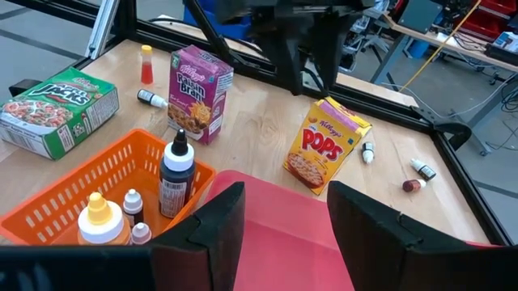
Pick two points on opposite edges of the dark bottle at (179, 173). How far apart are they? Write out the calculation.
True span ≈ 3.3 cm
Opposite edges: (159, 172), (194, 174)
Span in the image = √((194 − 159)² + (174 − 172)²) = 35 px
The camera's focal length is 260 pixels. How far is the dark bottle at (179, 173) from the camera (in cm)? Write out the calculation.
Depth = focal length × true span / span in the image = 260 × 3.3 / 35 = 24.5 cm
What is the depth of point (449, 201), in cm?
45.9
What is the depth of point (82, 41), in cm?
205.8
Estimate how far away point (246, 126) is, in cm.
45.5
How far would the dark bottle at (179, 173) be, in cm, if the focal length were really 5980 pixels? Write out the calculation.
Depth = focal length × true span / span in the image = 5980 × 3.3 / 35 = 563.8 cm
